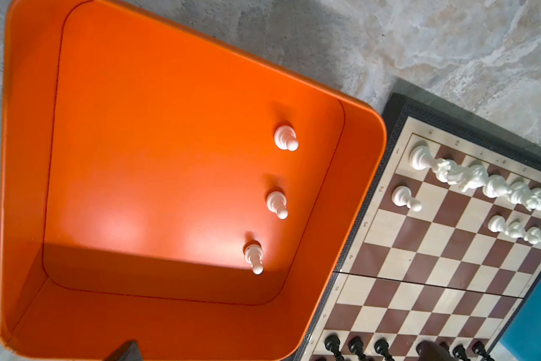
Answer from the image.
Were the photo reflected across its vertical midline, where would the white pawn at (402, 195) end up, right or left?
left

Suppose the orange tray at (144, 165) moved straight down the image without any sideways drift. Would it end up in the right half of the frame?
no

